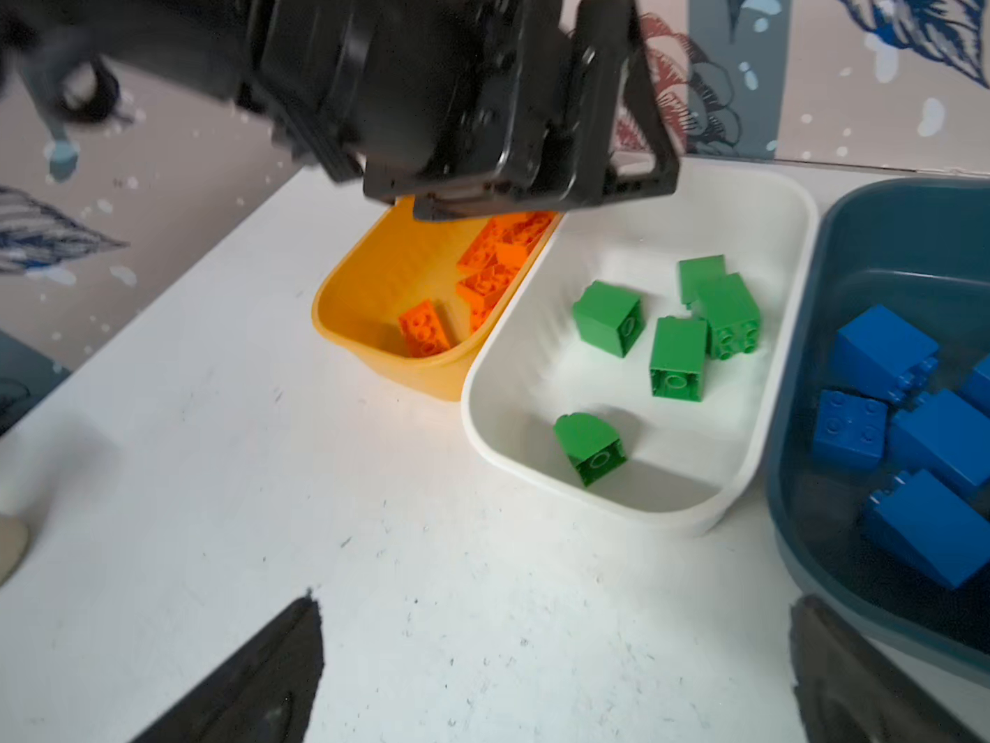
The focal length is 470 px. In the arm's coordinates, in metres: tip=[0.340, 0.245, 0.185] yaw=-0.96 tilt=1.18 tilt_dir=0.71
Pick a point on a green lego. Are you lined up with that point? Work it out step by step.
Green lego: at (681, 335)
Where the gripper would land, going straight down: (640, 707)
Error right in the image ≈ 0.052 m
Error up in the image ≈ 0.174 m
Image right, in the arm's axes = (cos(yaw), sin(yaw)) = (cos(-0.96), sin(-0.96)) = (0.574, -0.819)
Image up, in the arm's axes = (-sin(yaw), cos(yaw)) = (0.819, 0.574)
Move = error right * image right + error up * image up = 0.052 * (0.574, -0.819) + 0.174 * (0.819, 0.574) = (0.172, 0.057) m
Target = tip + move = (0.340, 0.245) + (0.172, 0.057) = (0.512, 0.302) m
Length of the move = sqrt(0.172^2 + 0.057^2) = 0.181 m
Lined up (within 0.02 m)? 0.181 >= 0.02, so no
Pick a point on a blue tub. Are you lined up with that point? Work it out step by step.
Blue tub: at (975, 257)
Where the gripper would land, going straight down: (640, 707)
Error right in the image ≈ 0.235 m
Error up in the image ≈ 0.203 m
Image right, in the arm's axes = (cos(yaw), sin(yaw)) = (cos(-0.96), sin(-0.96)) = (0.574, -0.819)
Image up, in the arm's axes = (-sin(yaw), cos(yaw)) = (0.819, 0.574)
Move = error right * image right + error up * image up = 0.235 * (0.574, -0.819) + 0.203 * (0.819, 0.574) = (0.301, -0.076) m
Target = tip + move = (0.340, 0.245) + (0.301, -0.076) = (0.641, 0.169) m
Length of the move = sqrt(0.301^2 + (-0.076)^2) = 0.310 m
Lined up (within 0.02 m)? 0.310 >= 0.02, so no
